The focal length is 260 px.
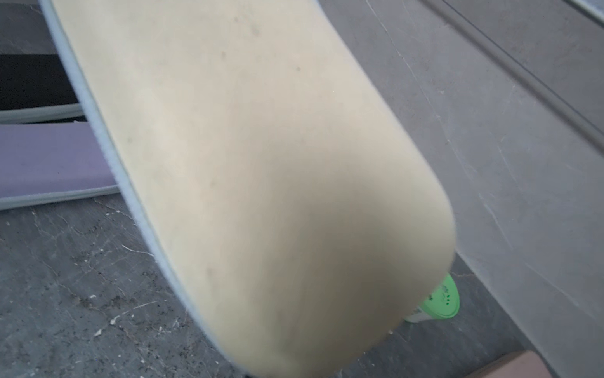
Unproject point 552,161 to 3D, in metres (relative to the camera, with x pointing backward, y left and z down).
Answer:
(-0.358, -0.322, -0.033)

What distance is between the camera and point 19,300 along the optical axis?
200 millimetres

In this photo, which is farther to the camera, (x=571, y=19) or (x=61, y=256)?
(x=571, y=19)

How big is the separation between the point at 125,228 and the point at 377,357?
30.8cm

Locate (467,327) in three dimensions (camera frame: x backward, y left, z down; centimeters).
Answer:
(-38.5, -23.1, 18.2)

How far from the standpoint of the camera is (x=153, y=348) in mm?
222

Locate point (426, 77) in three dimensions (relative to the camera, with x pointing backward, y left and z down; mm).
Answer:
(-431, -199, -167)

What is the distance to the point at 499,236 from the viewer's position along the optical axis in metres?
0.424

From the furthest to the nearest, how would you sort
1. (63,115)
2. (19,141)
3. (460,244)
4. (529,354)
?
(460,244), (529,354), (63,115), (19,141)

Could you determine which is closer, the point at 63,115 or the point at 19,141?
the point at 19,141

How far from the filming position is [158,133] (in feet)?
0.215

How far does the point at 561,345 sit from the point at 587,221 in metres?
0.188

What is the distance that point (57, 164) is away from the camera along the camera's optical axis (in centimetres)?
22.8

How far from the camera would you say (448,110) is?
0.422m

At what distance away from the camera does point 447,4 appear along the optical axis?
0.389 m

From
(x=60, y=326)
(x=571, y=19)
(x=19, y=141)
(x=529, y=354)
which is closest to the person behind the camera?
(x=60, y=326)

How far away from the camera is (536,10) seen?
32.9cm

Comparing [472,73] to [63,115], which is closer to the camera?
[63,115]

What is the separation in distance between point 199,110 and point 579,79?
1.445 feet

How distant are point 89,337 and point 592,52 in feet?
1.868

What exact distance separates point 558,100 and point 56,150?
0.560 metres

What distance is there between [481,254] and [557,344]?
14.7 cm

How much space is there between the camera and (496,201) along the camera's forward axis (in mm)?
412
